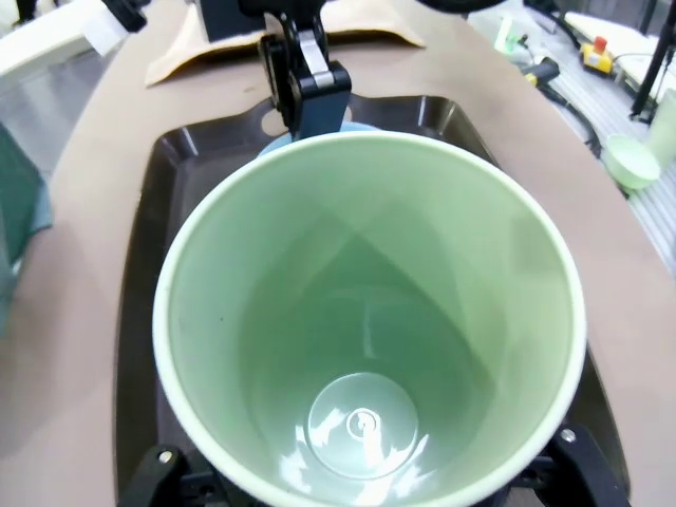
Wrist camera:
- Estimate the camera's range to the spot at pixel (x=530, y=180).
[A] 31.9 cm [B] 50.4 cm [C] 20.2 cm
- [A] 31.9 cm
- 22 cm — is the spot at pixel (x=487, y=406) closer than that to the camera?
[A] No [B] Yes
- [B] Yes
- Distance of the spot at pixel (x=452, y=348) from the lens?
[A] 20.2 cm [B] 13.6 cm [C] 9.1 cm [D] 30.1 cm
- [B] 13.6 cm
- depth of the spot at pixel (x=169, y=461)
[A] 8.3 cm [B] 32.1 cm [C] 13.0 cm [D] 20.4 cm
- [A] 8.3 cm
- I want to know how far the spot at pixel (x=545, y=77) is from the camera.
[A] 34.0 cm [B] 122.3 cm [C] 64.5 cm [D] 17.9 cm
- [C] 64.5 cm
